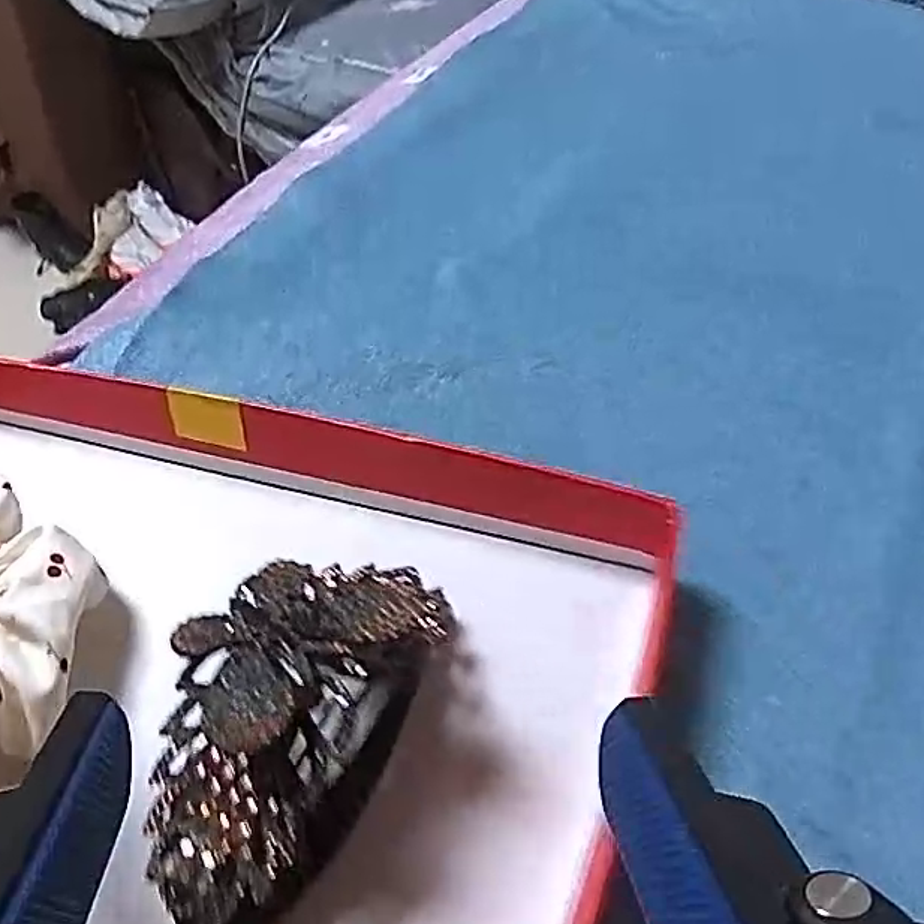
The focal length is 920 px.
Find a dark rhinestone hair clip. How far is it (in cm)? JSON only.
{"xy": [291, 740], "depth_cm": 16.7}
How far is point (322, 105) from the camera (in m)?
1.361
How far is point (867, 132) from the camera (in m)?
0.370
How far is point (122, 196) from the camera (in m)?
1.776
